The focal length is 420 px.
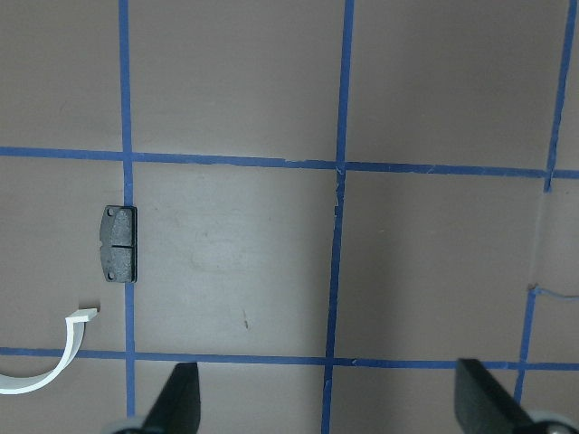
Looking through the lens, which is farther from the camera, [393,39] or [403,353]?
[403,353]

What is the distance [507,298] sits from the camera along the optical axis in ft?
1.66

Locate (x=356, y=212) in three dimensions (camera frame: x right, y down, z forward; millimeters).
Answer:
(75, -7, 484)

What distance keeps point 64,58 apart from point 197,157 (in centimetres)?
17.5

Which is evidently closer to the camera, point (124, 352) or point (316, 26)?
point (316, 26)

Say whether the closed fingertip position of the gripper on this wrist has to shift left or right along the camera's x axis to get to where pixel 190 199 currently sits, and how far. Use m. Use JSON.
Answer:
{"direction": "left", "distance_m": 0.128}

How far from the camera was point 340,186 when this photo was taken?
18.87 inches

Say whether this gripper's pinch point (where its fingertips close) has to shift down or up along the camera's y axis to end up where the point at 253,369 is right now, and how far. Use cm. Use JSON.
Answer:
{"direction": "down", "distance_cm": 12.7}

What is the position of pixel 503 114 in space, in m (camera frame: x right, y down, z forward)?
(0.237, -0.117, 0.470)

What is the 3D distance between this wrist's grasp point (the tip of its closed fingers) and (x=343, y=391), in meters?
0.40

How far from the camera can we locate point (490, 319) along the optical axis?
51.0 centimetres

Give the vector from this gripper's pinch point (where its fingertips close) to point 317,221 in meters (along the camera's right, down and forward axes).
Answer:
(0.018, -0.054, 0.325)

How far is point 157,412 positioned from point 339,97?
40.7cm

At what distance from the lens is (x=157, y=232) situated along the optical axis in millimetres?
483

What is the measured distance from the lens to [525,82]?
1.526ft

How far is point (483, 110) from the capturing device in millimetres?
469

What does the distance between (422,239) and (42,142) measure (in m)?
0.44

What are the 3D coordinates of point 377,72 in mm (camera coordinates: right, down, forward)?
(94, -160, 460)

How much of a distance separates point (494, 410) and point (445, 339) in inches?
16.85

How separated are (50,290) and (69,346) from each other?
0.07 metres

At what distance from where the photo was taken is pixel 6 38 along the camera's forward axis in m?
0.45

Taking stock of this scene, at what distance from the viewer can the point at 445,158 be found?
477 mm

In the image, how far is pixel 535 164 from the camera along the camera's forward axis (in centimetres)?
48.0

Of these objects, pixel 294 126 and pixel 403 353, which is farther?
pixel 403 353

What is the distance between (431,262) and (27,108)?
0.49 metres
